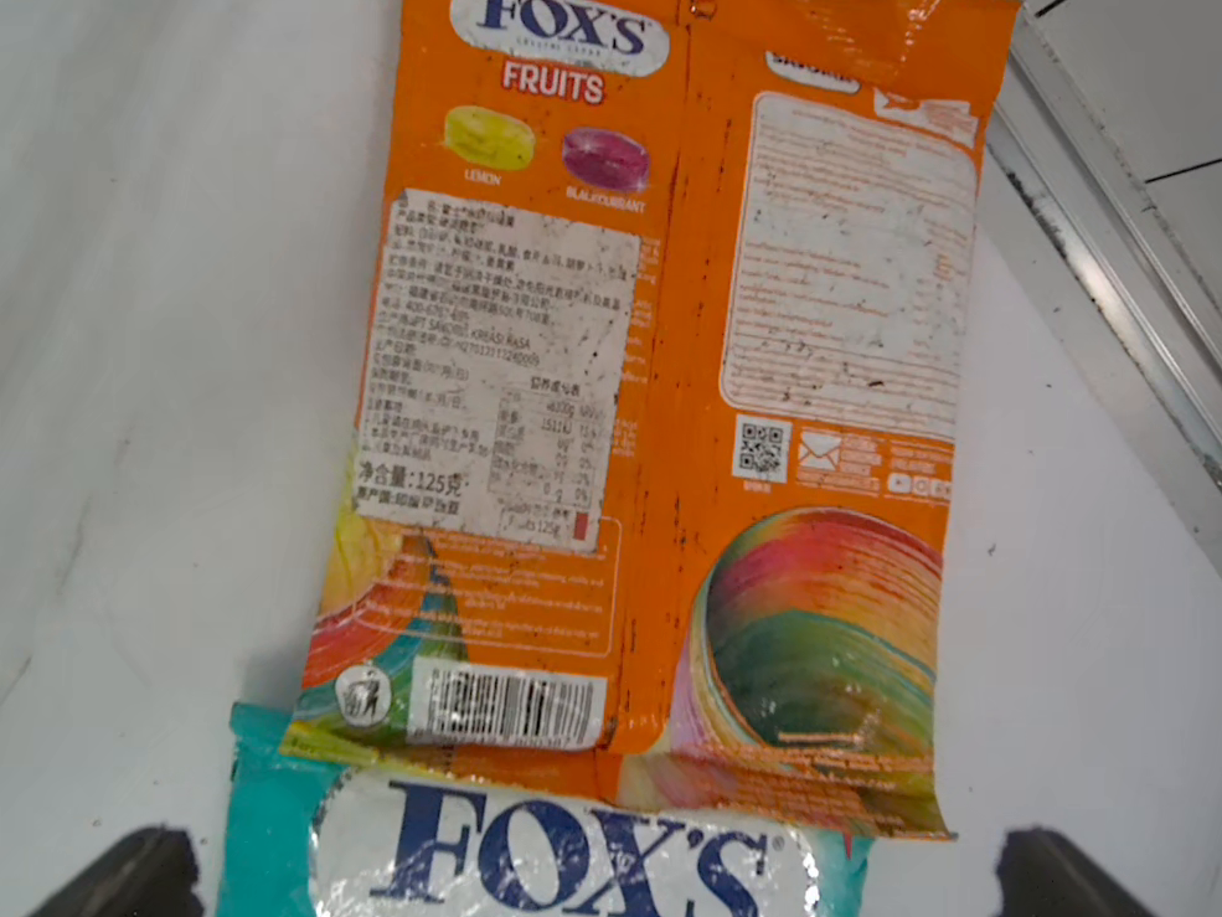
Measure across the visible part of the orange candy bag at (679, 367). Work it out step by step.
Physical size ≈ 12.4 cm
Opposite edges: (372, 322), (954, 409)
Apparent size = √((954 − 372)² + (409 − 322)²) = 588 px
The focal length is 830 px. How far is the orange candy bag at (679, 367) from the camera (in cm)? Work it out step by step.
Distance from the camera = focal length × physical size / apparent size = 830 × 12.4 / 588 = 17.5 cm
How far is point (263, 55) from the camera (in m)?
0.174
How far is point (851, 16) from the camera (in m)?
0.187
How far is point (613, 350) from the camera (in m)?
0.170
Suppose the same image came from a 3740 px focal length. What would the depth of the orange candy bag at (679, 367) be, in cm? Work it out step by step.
Distance from the camera = focal length × physical size / apparent size = 3740 × 12.4 / 588 = 78.9 cm
